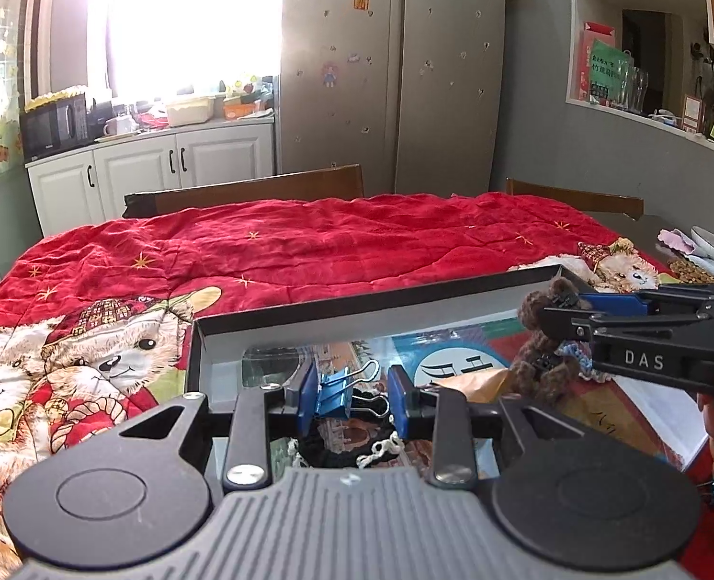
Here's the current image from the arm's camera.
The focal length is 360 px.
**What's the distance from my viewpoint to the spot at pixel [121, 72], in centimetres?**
143 cm.

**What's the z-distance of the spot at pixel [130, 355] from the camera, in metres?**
0.23 m.

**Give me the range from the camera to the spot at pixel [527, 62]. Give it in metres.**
1.13 m.

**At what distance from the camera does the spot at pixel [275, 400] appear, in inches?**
4 in.

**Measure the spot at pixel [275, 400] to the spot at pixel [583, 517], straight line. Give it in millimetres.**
89 mm.

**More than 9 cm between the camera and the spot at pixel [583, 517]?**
No.

